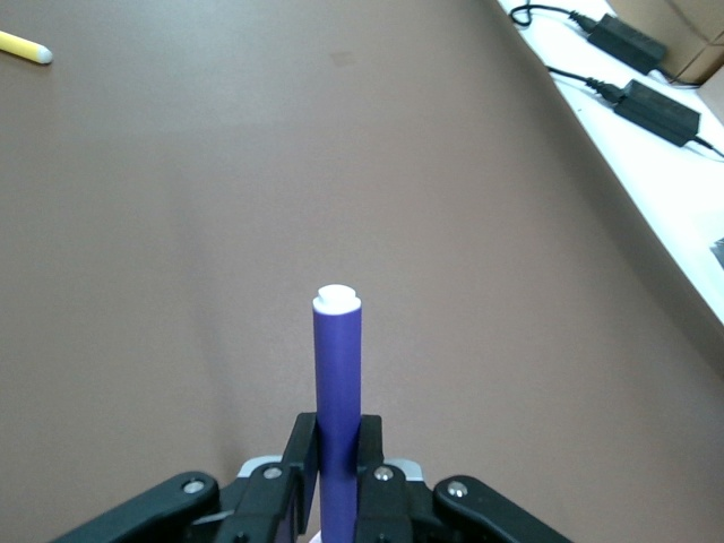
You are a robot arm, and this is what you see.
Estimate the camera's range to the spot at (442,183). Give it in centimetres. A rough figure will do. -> The depth is 45 centimetres.
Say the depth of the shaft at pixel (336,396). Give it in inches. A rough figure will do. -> Its depth is about 6 inches.
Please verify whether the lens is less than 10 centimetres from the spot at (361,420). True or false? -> false
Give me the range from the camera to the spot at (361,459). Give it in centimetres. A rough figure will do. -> 13 centimetres.
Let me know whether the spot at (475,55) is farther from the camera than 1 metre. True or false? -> false
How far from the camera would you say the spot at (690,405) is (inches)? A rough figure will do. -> The camera is 15 inches from the spot at (690,405).
